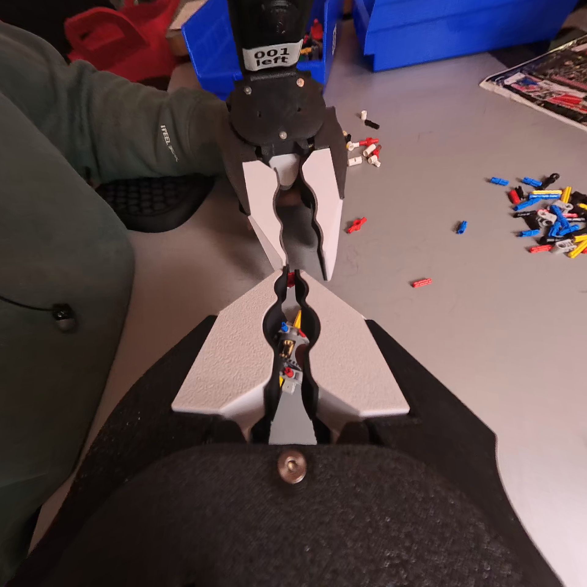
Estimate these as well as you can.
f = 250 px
Point column 388, row 122 lies at roughly 34.0 cm from the camera.
Point column 531, row 412 and point column 460, row 310 are 7.8 cm apart.
Point column 122, row 289 sits 25.5 cm from the camera.
From the viewpoint of this photo, point column 459, row 176 is 27.2 cm away.
The segment joining point column 122, row 289 and point column 436, row 401 has a length of 28.8 cm.
The distance from the camera to point column 460, row 310 exceeds that to point column 436, row 401 by 13.6 cm.
The camera sees point column 584, row 70 at a depth of 32.6 cm.
